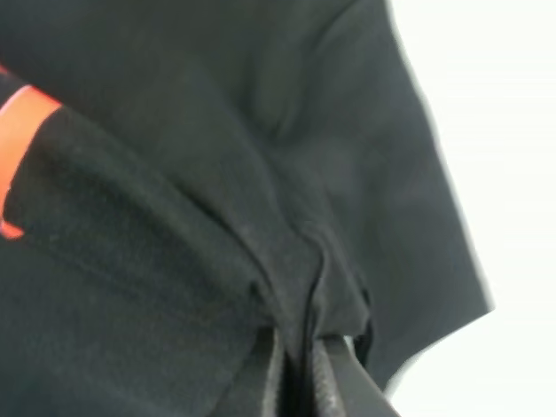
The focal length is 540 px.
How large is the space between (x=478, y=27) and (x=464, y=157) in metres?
0.07

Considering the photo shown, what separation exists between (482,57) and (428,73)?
37 mm

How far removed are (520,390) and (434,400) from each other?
2.29 inches

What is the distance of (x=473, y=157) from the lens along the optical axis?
1.004 feet

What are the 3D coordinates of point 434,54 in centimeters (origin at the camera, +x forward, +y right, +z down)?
(29.5, 8.5, -8.3)

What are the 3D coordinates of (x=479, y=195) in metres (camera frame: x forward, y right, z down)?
(0.308, 0.114, -0.007)

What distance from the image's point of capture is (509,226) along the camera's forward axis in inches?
12.43

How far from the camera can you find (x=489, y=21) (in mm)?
306

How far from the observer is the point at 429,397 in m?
0.30

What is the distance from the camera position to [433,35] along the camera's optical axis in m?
0.29

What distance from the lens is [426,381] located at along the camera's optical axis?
0.30 m

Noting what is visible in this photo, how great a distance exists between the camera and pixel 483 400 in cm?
31.4

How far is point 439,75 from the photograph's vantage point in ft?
0.97

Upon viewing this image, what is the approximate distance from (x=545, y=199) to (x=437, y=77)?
0.10 meters

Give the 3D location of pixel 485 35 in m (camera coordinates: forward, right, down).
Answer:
(0.306, 0.116, -0.097)

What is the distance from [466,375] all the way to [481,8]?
20.7 cm

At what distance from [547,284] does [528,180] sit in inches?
2.53

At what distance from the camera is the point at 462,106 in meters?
0.30
